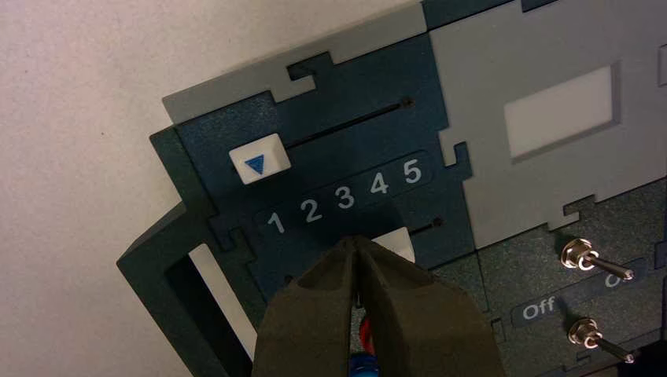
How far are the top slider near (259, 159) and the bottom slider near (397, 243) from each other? About 0.070 m
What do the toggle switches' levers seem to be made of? Shiny metal
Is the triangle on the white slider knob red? No, the triangle is blue.
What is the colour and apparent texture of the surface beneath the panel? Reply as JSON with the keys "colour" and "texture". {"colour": "off-white", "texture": "mostly plain"}
